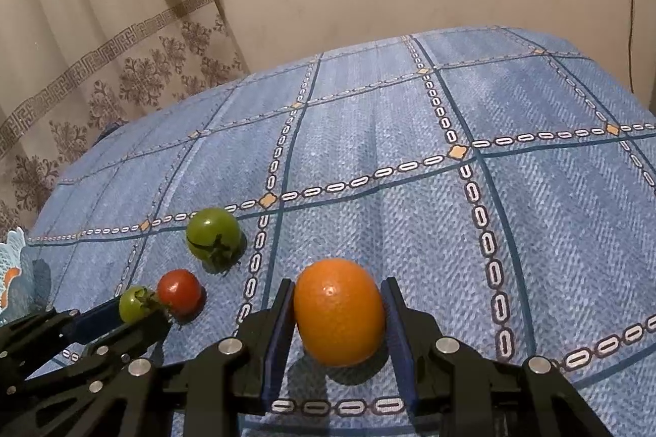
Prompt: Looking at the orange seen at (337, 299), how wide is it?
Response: Roughly 3.0 cm.

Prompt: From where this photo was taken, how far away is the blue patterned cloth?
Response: Roughly 16.1 cm.

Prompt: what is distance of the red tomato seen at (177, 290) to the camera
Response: Roughly 15.0 cm.

